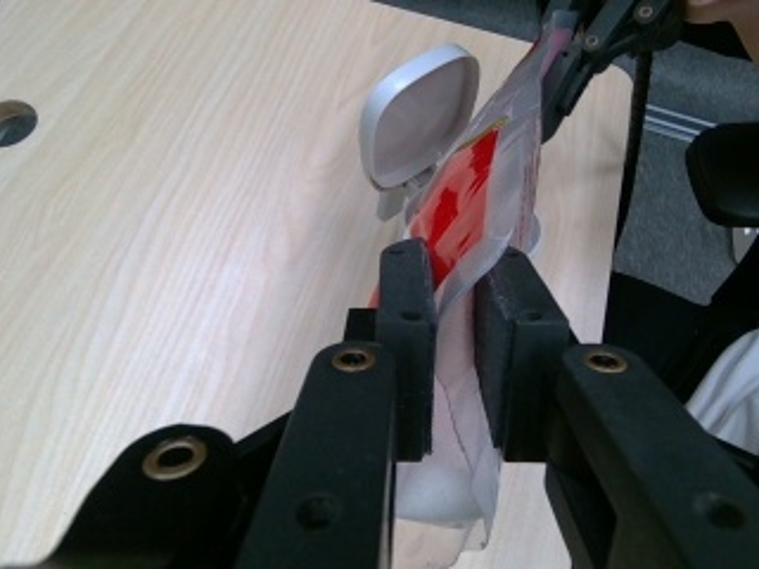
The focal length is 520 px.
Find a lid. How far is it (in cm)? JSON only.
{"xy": [421, 103], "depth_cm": 26.3}
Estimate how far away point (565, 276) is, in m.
0.408
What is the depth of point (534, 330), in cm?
8.2
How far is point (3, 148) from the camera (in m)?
0.415
